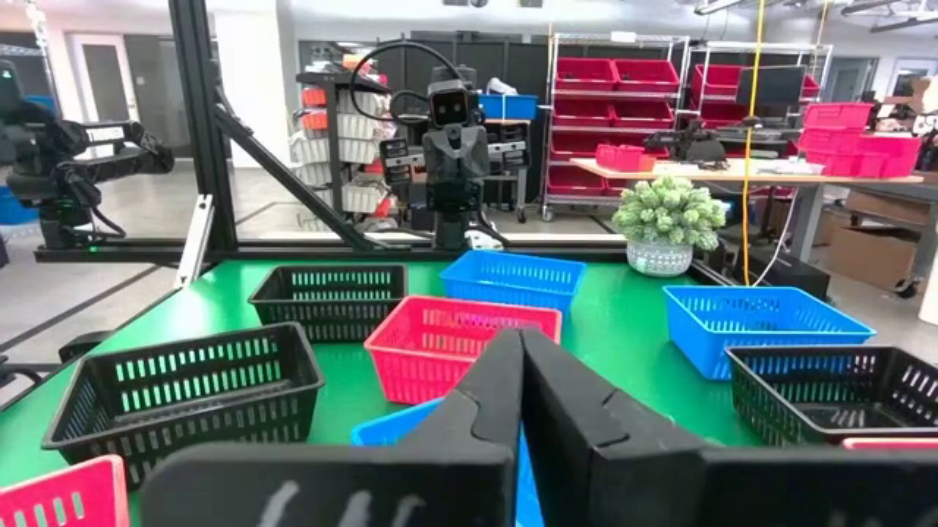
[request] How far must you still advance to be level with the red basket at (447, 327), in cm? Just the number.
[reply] 31.8
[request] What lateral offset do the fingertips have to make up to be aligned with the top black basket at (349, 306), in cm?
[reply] left 12.9
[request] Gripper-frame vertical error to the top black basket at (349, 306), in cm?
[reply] down 14.4
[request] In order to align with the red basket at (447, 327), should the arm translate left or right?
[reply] left
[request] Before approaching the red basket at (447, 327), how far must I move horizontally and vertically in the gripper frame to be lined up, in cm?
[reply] left 3.3 / down 16.0
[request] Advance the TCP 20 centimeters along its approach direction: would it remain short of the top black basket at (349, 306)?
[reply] Yes
